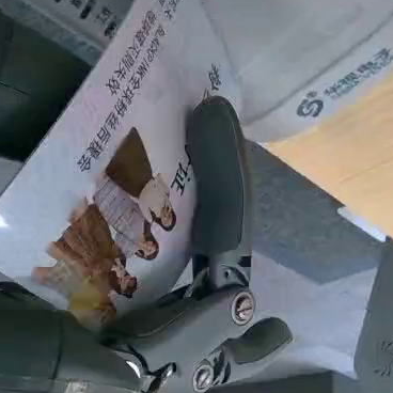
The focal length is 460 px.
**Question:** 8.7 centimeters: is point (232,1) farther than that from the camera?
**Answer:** yes

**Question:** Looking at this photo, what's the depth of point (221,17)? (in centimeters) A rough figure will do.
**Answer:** 13 centimeters

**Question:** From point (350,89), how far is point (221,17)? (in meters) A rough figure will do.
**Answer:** 0.05 meters

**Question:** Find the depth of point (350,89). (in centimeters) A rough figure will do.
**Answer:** 15 centimeters

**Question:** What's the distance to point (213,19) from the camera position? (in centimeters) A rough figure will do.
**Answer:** 13 centimeters

